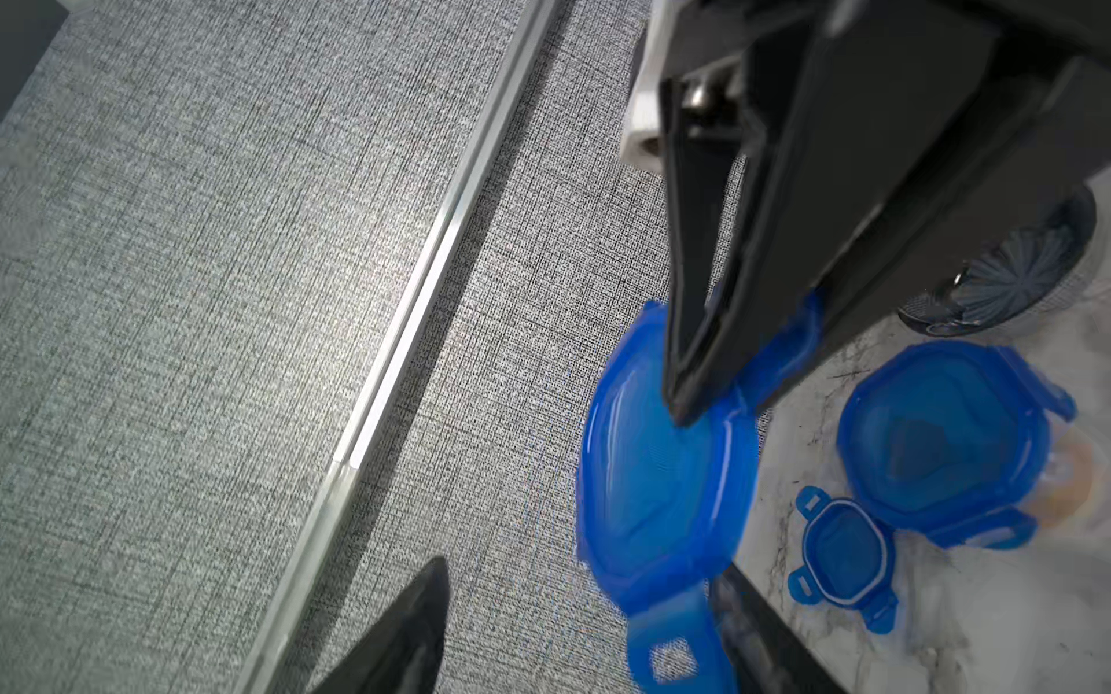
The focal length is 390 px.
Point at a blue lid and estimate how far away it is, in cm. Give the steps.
Pixel: (846, 569)
Edges: (803, 555), (893, 564)
Size in pixels = √((893 − 803)² + (564 − 555)²) = 90 px
Real size ≈ 7.3 cm
Depth = focal length × real size / size in pixels = 390 × 7.3 / 90 = 31.6 cm
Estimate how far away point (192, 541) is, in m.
0.42
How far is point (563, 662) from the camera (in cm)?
47.4
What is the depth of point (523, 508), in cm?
48.1
